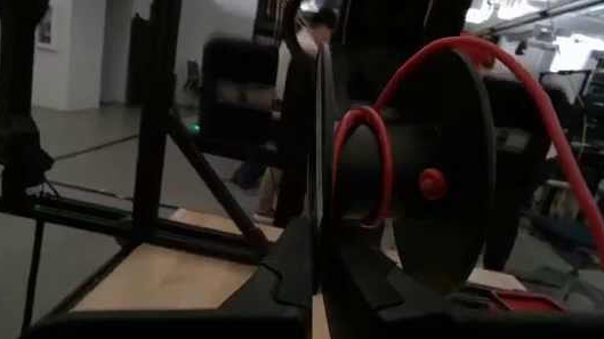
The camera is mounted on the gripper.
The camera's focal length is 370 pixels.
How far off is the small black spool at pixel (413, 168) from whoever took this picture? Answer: 11.8cm
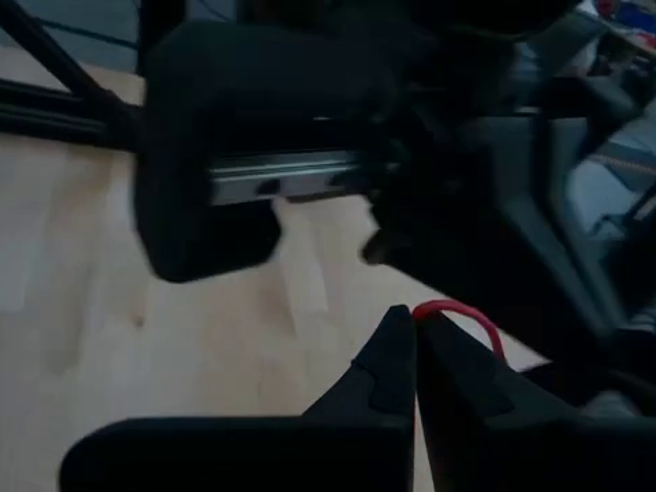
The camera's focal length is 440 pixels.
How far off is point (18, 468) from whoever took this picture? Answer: 29.1cm
